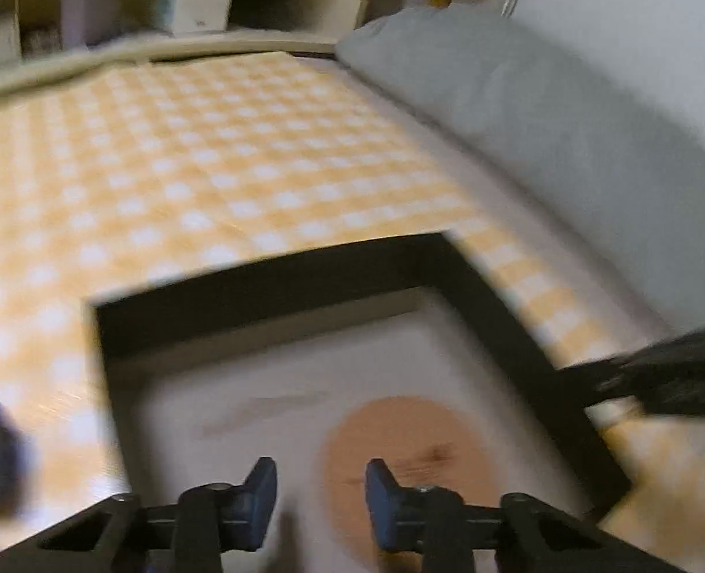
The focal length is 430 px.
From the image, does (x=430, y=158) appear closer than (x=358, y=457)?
No

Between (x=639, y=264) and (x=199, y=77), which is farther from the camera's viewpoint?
(x=199, y=77)

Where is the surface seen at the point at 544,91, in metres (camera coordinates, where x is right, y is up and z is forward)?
(0.239, 0.253, 0.464)

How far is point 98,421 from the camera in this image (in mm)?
183

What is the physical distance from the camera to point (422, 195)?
40.2 centimetres

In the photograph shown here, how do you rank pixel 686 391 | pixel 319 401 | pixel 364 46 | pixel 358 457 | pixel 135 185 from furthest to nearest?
pixel 364 46, pixel 135 185, pixel 319 401, pixel 358 457, pixel 686 391

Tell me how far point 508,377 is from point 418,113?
429 millimetres

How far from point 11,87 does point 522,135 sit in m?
0.617

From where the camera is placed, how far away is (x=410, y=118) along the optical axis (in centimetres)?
53.6

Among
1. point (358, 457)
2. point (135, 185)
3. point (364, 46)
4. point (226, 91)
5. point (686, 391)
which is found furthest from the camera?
point (364, 46)

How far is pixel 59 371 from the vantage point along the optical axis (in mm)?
194

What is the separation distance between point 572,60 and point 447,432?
0.618m

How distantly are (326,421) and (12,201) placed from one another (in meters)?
0.304

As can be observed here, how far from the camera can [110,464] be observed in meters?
0.170

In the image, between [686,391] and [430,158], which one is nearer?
[686,391]

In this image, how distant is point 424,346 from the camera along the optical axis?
266mm

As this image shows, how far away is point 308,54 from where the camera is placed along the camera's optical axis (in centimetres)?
63.9

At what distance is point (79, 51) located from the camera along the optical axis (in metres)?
0.455

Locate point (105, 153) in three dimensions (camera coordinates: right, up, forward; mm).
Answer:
(-214, 129, 328)

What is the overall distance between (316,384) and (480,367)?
0.299ft

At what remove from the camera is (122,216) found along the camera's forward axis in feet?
0.929

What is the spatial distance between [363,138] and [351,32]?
29.7cm

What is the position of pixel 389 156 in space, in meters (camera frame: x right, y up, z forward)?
(0.039, 0.137, 0.438)
